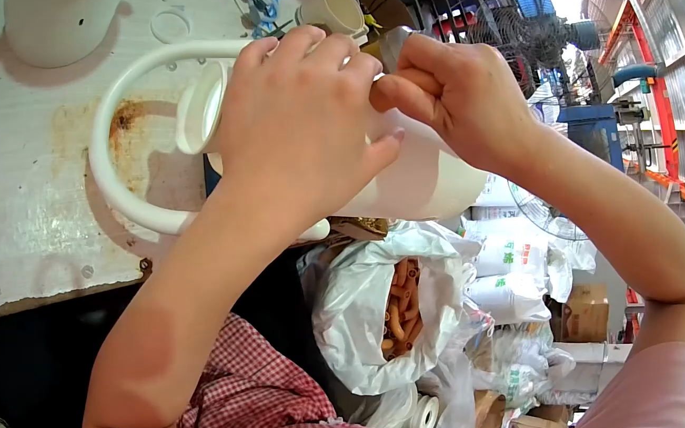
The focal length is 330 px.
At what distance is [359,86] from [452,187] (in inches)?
10.14

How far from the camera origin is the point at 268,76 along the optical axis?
0.177 metres

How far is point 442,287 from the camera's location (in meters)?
0.729

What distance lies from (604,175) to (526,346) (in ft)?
10.945

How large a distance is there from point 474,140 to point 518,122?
3.8 centimetres

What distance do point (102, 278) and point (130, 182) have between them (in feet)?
0.344

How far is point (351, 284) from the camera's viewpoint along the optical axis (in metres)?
0.606

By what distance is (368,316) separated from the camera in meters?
0.633

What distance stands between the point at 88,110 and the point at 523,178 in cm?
41.0

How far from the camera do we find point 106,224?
0.268 metres

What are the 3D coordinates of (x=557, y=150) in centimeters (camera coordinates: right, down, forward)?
(15.6, -5.2, 19.7)

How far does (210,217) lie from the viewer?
0.173m

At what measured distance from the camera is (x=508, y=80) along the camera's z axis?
7.60 inches

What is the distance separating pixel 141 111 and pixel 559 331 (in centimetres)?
433.6

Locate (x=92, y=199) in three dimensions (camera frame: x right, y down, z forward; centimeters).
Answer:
(-25.3, -2.3, 25.7)

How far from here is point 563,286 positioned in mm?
2640

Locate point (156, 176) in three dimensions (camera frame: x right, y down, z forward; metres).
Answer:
(-0.205, -0.047, 0.317)

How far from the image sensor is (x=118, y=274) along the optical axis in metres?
0.268
